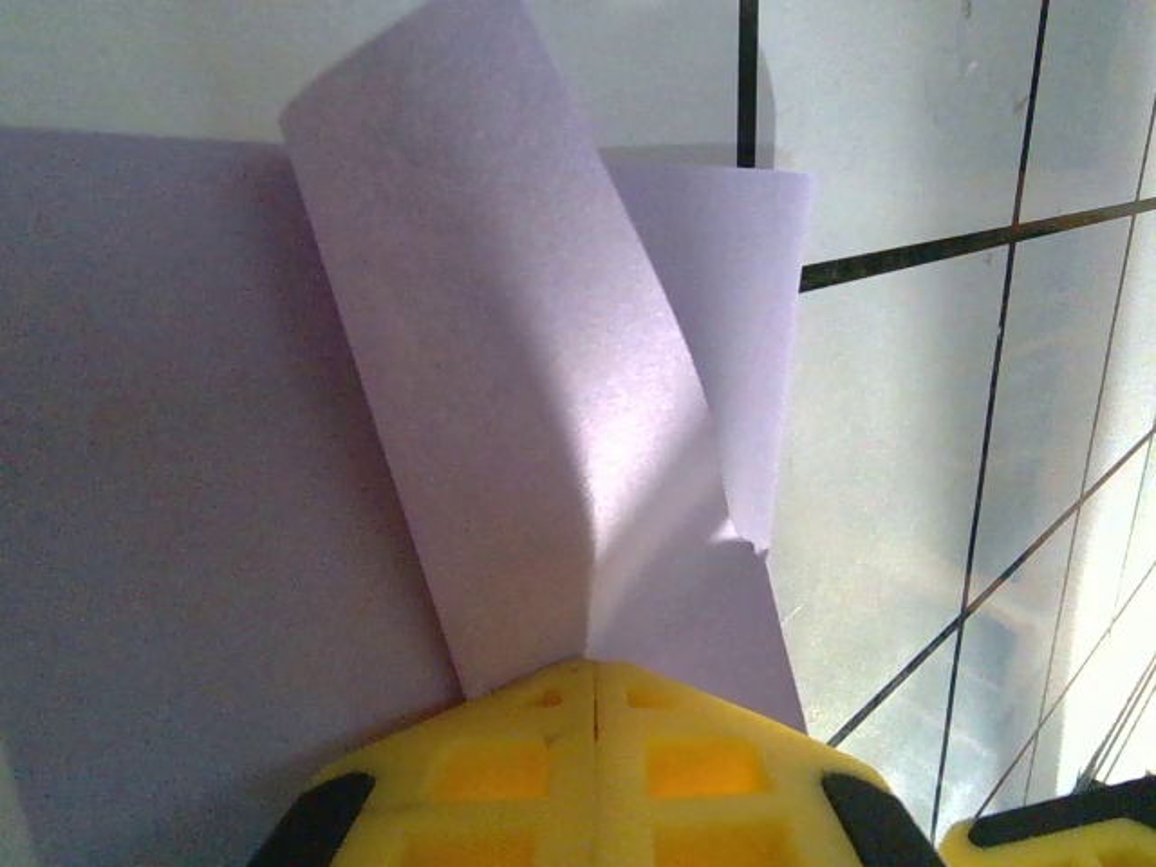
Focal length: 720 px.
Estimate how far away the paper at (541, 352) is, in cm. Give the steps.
Physical size: about 6.7 cm
Edge pixels: (537, 665), (546, 57)
Size in the image = sqrt((546 - 537)^2 + (665 - 57)^2) = 608 px
Distance from the camera = focal length * physical size / size in the image = 720 * 6.7 / 608 = 7.9 cm
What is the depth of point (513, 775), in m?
0.072
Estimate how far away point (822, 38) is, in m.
0.099
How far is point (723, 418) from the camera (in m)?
0.102
